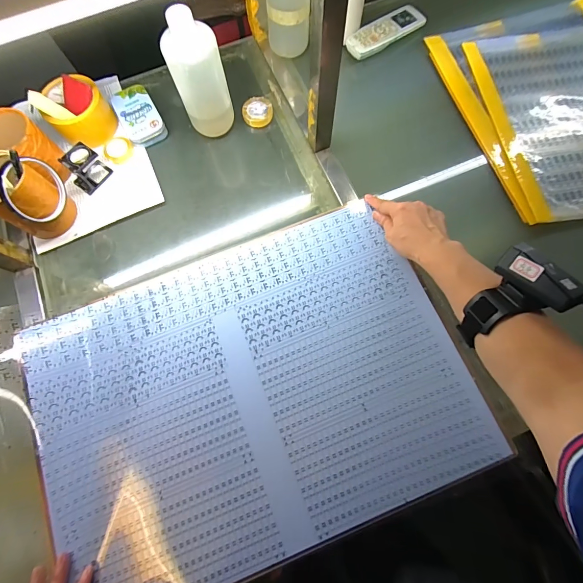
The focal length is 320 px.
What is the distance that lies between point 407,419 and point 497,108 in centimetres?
54.4

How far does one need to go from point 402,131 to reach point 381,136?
0.039 m

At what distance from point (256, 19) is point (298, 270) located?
1.576 feet

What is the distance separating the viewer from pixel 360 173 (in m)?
0.520

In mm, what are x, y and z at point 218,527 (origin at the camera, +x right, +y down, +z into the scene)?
(-90, 290, 389)

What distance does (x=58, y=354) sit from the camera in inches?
16.08

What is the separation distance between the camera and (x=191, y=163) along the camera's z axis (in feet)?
1.759

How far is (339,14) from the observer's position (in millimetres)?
340

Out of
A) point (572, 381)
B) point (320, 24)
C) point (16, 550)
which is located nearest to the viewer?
point (572, 381)

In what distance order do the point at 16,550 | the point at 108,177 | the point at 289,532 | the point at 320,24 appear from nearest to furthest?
1. the point at 320,24
2. the point at 289,532
3. the point at 108,177
4. the point at 16,550

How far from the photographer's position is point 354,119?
570 mm

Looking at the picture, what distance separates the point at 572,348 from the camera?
26.2cm

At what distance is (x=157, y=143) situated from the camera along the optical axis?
0.539m

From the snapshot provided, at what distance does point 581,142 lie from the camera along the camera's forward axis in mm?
537

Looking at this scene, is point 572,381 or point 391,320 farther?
point 391,320

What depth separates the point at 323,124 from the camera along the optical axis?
47.6 cm

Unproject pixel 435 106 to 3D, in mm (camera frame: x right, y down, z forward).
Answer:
(261, -334, 570)

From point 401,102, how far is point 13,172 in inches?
24.31

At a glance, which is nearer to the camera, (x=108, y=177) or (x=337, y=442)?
(x=337, y=442)

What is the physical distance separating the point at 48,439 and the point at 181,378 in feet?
0.544

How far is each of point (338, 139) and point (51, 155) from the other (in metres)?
0.460

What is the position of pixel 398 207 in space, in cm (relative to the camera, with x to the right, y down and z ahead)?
(14.7, -11.6, 43.2)

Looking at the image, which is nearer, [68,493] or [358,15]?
[68,493]
